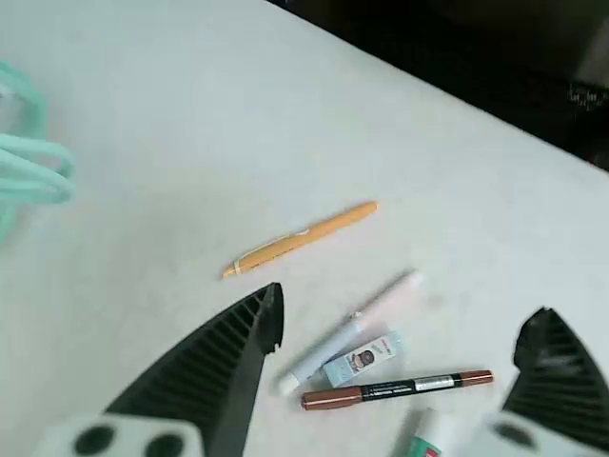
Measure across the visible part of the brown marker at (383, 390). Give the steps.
Actual span ≈ 13.7 cm
Opposite edges: (301, 403), (493, 375)
Span in the image = sqrt((493 - 301)^2 + (403 - 375)^2) = 194 px
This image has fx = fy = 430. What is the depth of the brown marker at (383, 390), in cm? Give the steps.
Distance from the camera = focal length * actual span / span in the image = 430 * 13.7 / 194 = 30.4 cm
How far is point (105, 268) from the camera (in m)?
0.320
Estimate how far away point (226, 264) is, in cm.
33.0
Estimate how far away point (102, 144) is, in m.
0.362
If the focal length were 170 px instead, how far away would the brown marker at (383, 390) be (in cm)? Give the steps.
Distance from the camera = focal length * actual span / span in the image = 170 * 13.7 / 194 = 12.0 cm
